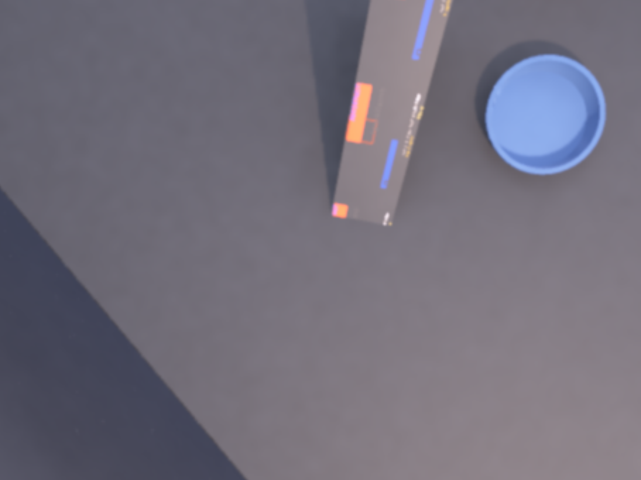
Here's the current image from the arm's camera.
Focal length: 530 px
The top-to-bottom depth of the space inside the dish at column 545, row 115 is 1.2 cm.
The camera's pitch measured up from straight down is 2°.
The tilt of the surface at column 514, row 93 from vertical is 90°.
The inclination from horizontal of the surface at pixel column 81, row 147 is 0°.
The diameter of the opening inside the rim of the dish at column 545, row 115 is 7.2 cm.
